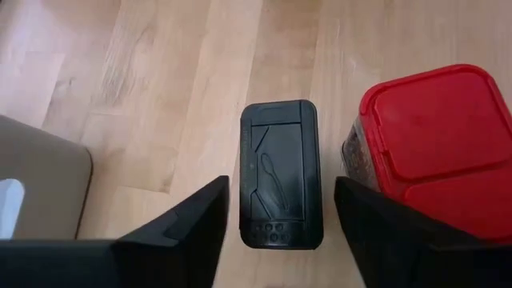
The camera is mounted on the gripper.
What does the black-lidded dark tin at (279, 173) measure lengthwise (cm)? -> approx. 5.6 centimeters
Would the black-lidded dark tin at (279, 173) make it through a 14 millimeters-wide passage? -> no
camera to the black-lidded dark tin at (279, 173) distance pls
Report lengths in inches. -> approx. 3.9 inches
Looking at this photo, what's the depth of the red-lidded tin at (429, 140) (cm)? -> approx. 8.9 centimeters
